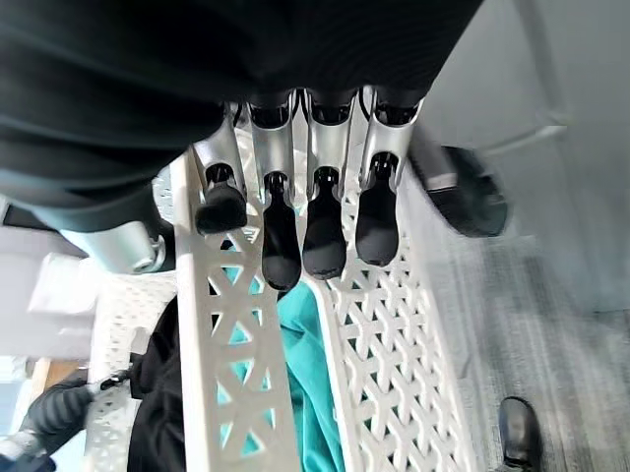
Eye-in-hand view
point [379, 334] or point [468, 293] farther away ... Point [468, 293]
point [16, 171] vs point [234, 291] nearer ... Point [16, 171]
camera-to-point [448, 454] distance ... 16.6 cm
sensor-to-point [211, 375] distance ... 15.1 cm
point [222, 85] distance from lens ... 6.5 cm
